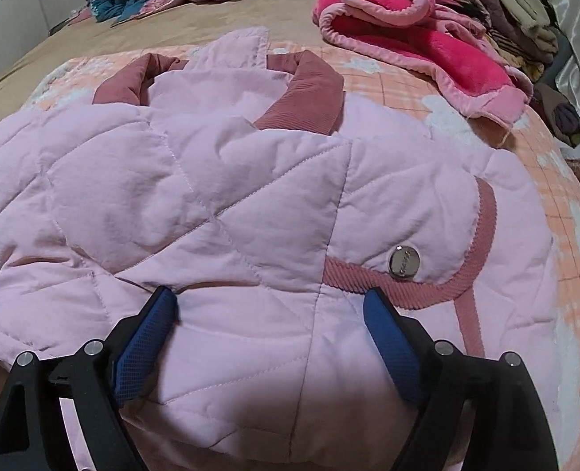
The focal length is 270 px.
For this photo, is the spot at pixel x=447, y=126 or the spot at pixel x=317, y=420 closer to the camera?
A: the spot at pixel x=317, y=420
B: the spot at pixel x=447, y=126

A

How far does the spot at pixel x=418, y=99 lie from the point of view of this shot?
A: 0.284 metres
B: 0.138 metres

A

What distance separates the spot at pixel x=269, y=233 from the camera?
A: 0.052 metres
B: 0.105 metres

B

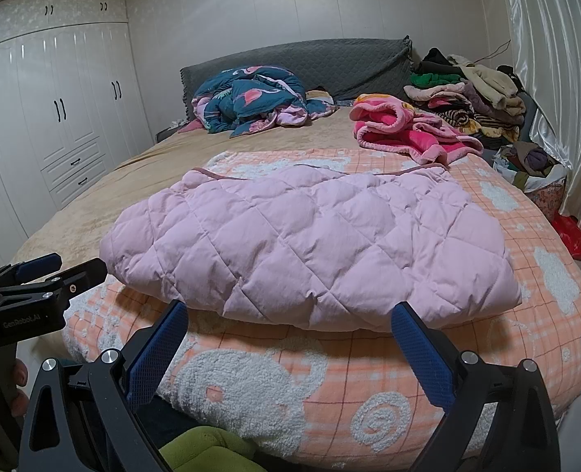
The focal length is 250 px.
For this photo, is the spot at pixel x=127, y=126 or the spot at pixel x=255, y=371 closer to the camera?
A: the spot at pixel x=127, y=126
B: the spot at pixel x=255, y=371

B

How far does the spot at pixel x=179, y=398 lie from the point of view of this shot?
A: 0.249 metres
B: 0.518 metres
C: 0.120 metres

A

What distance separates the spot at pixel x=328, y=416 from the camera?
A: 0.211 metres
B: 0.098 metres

A

